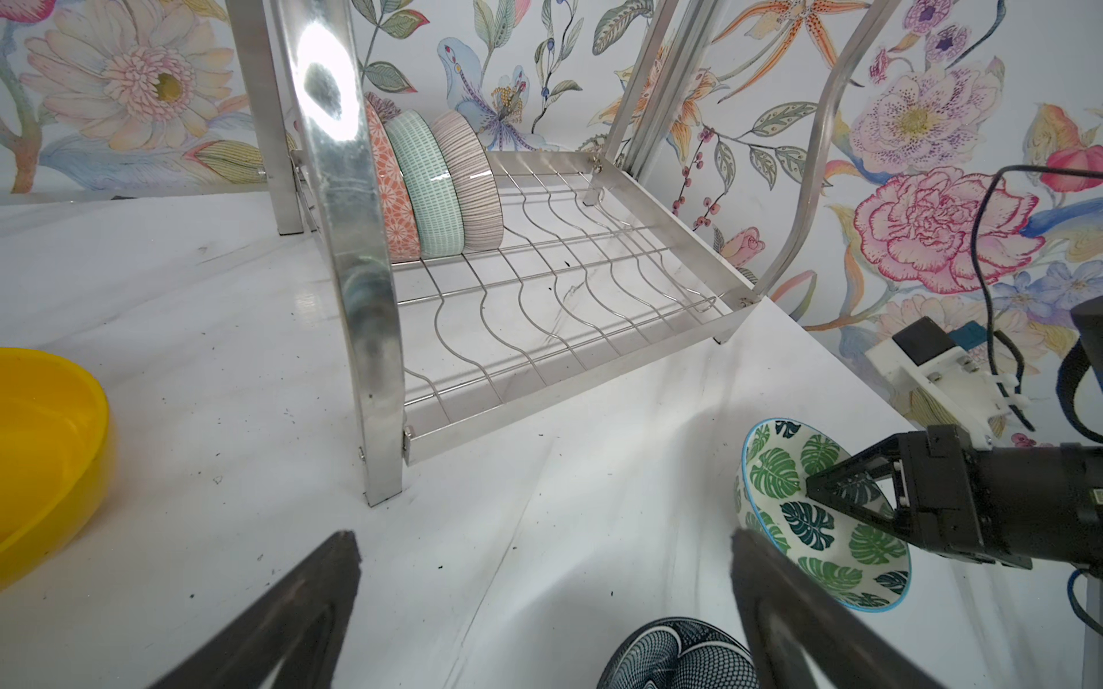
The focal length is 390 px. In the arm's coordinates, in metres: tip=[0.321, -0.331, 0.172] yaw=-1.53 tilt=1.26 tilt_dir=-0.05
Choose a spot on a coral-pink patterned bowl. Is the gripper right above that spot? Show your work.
Coral-pink patterned bowl: pixel (404, 242)
Where the gripper would land: (459, 663)
Gap right in the picture ≈ -0.082 m
Gap up in the picture ≈ 0.225 m
Picture right, in the arm's axes = (cos(yaw), sin(yaw)) = (cos(-1.53), sin(-1.53)) = (0.041, -0.999)
Picture up, in the arm's axes = (-sin(yaw), cos(yaw)) = (0.999, 0.041)
Move = gap right × picture right + gap up × picture up = -0.082 × (0.041, -0.999) + 0.225 × (0.999, 0.041) = (0.221, 0.091) m
Target = tip + move = (0.321, -0.331) + (0.221, 0.091) = (0.542, -0.240) m
Distance to move = √(0.221² + 0.091²) = 0.239 m
Lined up (within 0.02 m)? 0.239 ≥ 0.02, so no
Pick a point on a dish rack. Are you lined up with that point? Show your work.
Dish rack: pixel (480, 336)
Where the gripper would land: (459, 663)
Gap right in the picture ≈ -0.012 m (measured parallel to the ground, though from here the point appears right of the landing spot)
Gap up in the picture ≈ 0.218 m
Picture right, in the arm's axes = (cos(yaw), sin(yaw)) = (cos(-1.53), sin(-1.53)) = (0.041, -0.999)
Picture up, in the arm's axes = (-sin(yaw), cos(yaw)) = (0.999, 0.041)
Move = gap right × picture right + gap up × picture up = -0.012 × (0.041, -0.999) + 0.218 × (0.999, 0.041) = (0.217, 0.021) m
Target = tip + move = (0.321, -0.331) + (0.217, 0.021) = (0.538, -0.310) m
Distance to move = √(0.217² + 0.021²) = 0.218 m
Lined up (within 0.02 m)? 0.218 ≥ 0.02, so no
